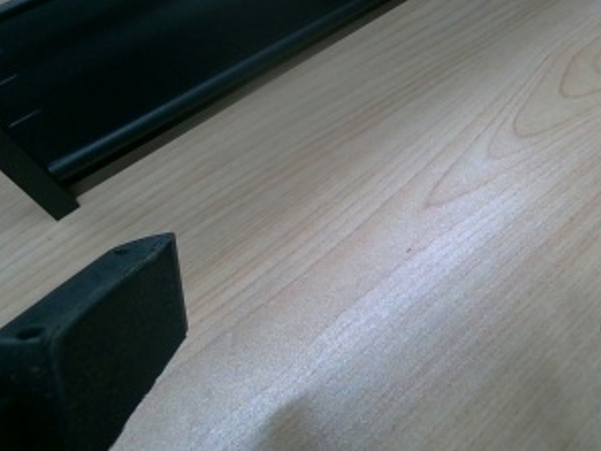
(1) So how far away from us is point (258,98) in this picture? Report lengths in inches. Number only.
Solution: 10.6
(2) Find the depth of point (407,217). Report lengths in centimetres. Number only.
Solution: 18.6
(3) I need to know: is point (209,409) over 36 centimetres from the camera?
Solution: No.
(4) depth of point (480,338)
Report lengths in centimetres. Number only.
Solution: 14.5
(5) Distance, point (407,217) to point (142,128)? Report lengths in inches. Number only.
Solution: 6.1
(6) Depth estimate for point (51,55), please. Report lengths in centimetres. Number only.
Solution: 33.1
